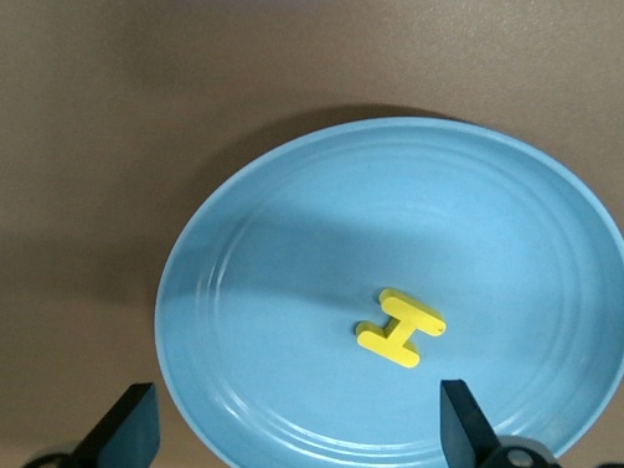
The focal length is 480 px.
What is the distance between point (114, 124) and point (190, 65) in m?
0.039

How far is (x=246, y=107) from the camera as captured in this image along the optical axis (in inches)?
7.21

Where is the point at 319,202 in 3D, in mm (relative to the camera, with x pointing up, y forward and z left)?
(13, 193, -3)

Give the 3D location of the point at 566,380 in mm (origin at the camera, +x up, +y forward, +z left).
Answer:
(-67, 216, -116)

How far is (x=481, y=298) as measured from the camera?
21.0 centimetres

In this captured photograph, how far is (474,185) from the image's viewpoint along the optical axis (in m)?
0.186

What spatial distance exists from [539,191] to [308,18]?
0.109m

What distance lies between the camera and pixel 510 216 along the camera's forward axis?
0.191m

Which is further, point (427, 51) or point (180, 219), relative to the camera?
point (180, 219)

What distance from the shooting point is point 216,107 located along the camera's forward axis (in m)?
0.184

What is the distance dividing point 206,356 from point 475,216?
0.436 feet

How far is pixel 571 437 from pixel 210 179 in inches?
7.68

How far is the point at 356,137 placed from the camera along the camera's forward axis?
0.556 ft

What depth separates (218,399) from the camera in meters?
0.228

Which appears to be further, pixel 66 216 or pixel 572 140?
pixel 66 216

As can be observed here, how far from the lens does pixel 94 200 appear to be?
0.202m

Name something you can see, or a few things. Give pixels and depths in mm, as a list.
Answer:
- blue plate [305, 262]: 205 mm

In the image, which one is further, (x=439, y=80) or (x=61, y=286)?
(x=61, y=286)
